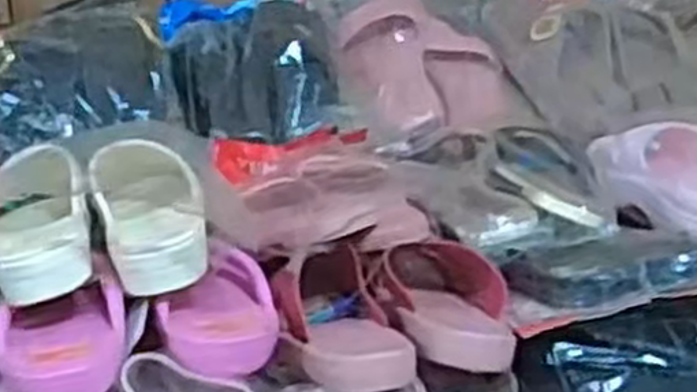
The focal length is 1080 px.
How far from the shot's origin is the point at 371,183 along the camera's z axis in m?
0.986

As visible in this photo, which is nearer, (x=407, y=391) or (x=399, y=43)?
(x=407, y=391)

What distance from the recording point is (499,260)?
2.987 feet

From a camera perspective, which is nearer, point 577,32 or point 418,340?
point 418,340

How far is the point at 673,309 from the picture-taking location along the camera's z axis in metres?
0.849

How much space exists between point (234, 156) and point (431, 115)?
0.222 m

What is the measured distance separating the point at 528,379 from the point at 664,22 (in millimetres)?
587

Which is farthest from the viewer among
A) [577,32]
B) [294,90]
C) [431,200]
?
[577,32]

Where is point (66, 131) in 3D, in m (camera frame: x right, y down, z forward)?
(-0.270, -0.061, 1.026)

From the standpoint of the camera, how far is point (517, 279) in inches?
34.54

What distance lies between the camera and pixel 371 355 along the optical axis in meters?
0.790

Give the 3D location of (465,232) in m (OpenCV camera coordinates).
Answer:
(0.100, 0.032, 0.934)

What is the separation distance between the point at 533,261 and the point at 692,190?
0.206 metres

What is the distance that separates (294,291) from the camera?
834 mm

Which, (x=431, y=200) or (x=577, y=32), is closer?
(x=431, y=200)

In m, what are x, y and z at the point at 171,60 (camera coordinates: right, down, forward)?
(-0.187, -0.143, 1.136)

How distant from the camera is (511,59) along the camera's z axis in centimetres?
123.3

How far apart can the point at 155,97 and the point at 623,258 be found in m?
0.489

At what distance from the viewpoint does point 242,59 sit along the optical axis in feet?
3.776

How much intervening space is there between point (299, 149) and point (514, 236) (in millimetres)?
258

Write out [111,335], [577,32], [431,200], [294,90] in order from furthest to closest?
[577,32] > [294,90] > [431,200] > [111,335]

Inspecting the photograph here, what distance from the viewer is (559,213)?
93.1cm
